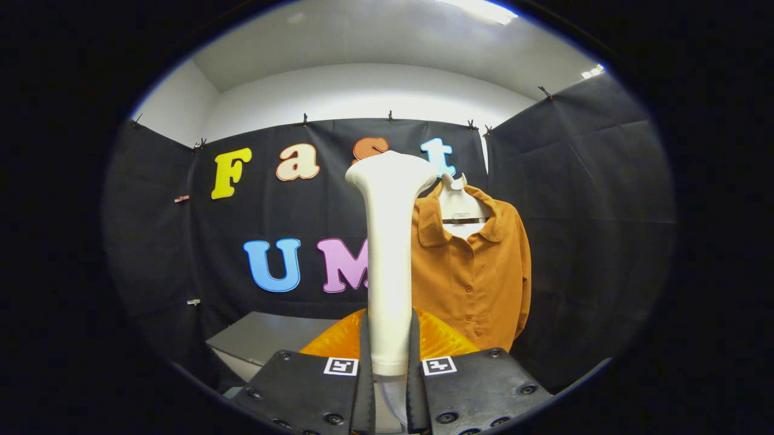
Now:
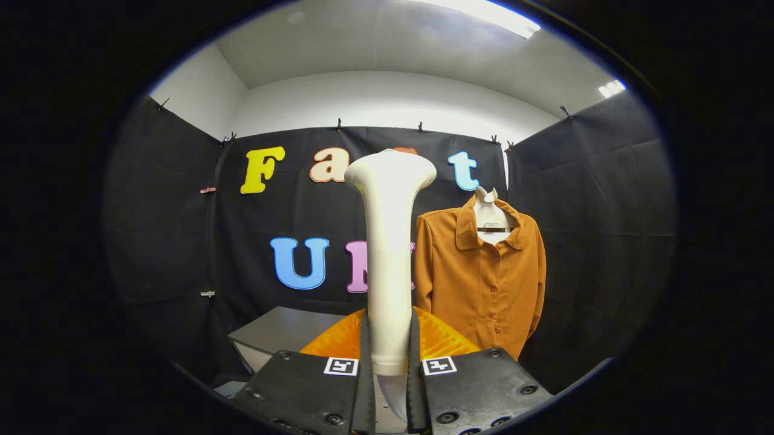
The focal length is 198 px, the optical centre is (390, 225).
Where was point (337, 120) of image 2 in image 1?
[303, 116]
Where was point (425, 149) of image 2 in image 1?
[395, 138]
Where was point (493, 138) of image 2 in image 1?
[470, 122]
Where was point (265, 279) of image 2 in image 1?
[243, 284]
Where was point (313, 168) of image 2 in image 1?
[279, 167]
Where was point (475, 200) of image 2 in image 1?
[441, 188]
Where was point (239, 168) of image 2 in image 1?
[209, 174]
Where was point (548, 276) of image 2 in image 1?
[534, 270]
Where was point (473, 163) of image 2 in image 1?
[448, 149]
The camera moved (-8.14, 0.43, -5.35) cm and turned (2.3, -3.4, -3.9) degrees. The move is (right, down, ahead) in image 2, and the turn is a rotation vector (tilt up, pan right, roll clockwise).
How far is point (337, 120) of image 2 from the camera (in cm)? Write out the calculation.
Same point in image 1: (303, 116)
Lens distortion: too large to triangulate
Estimated depth ~ 103.6 cm
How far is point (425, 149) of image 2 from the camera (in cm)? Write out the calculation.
Same point in image 1: (395, 138)
Lens distortion: too large to triangulate
Estimated depth ~ 109.6 cm
